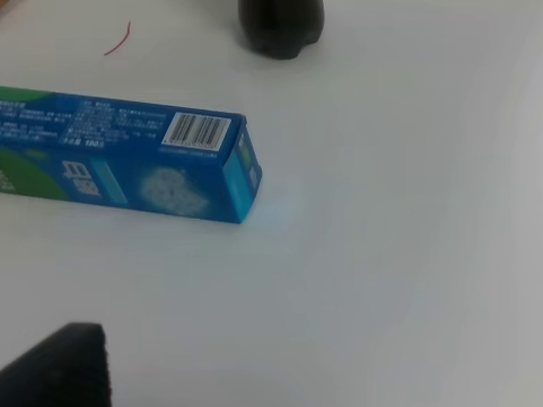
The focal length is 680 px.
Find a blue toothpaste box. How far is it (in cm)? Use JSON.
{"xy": [108, 156], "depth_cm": 39.6}
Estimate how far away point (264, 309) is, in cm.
39.0
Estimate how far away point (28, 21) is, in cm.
55.5
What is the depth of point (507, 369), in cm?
36.1
